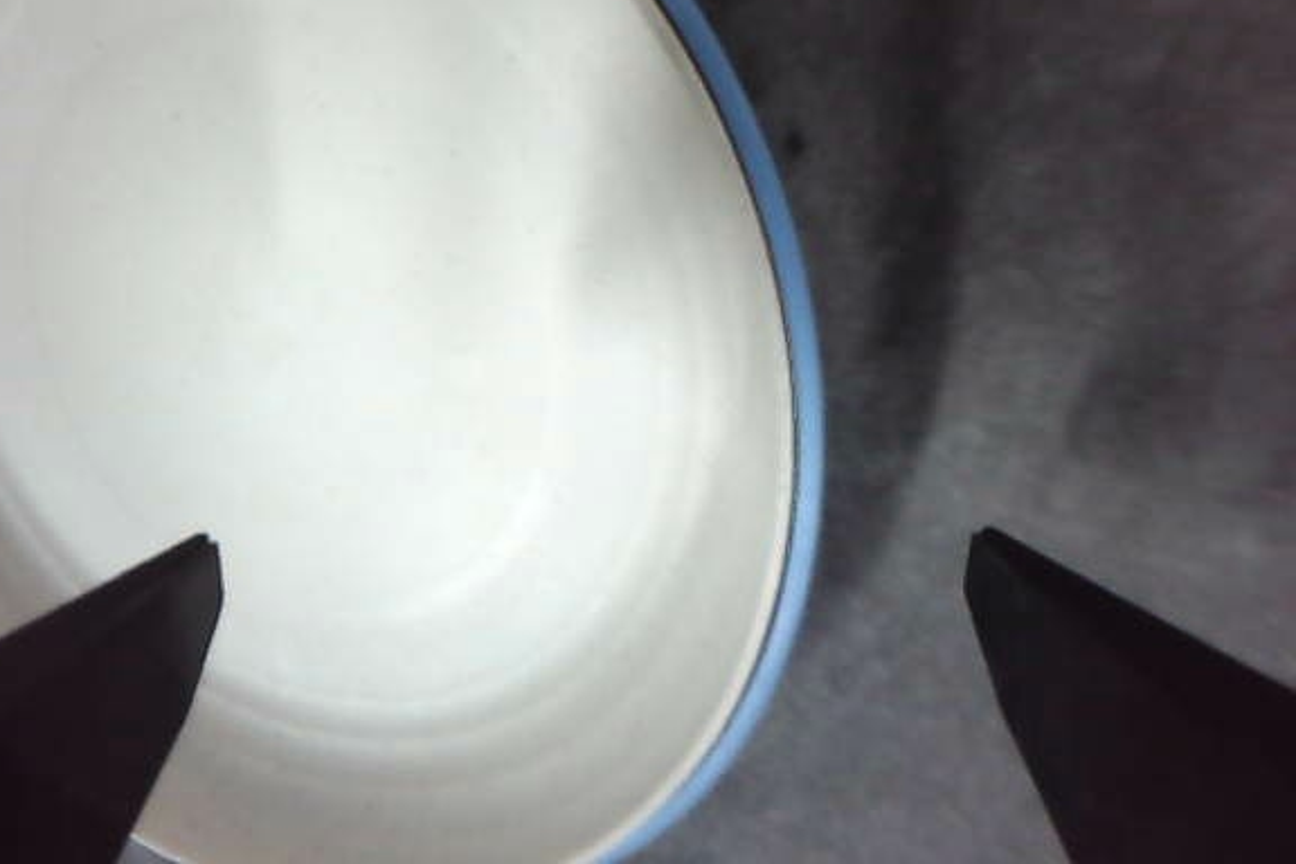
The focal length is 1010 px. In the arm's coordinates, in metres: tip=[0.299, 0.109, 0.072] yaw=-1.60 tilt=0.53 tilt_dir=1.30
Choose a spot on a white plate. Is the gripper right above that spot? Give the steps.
White plate: pixel (313, 228)
Where the gripper would land: (720, 465)
Gap right in the picture ≈ -0.081 m
Gap up in the picture ≈ 0.030 m
Picture right, in the arm's axes = (cos(yaw), sin(yaw)) = (cos(-1.60), sin(-1.60)) = (-0.029, -1.000)
Picture up, in the arm's axes = (-sin(yaw), cos(yaw)) = (1.000, -0.029)
Move = gap right × picture right + gap up × picture up = -0.081 × (-0.029, -1.000) + 0.030 × (1.000, -0.029) = (0.032, 0.080) m
Target = tip + move = (0.299, 0.109) + (0.032, 0.080) = (0.331, 0.189) m
Length of the move = √(0.032² + 0.080²) = 0.086 m
Lined up (within 0.02 m)? 0.086 ≥ 0.02, so no
